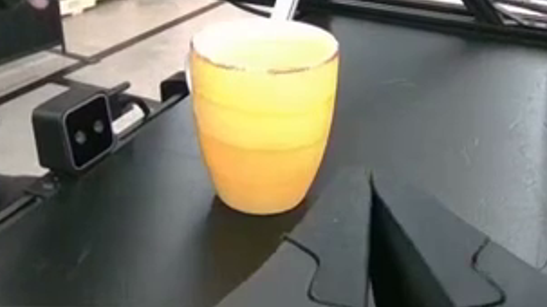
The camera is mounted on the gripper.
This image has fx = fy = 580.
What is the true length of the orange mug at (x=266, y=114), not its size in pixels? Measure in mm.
118 millimeters
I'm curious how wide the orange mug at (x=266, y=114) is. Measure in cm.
7.8 centimeters
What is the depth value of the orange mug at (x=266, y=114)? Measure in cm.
31.4 centimeters
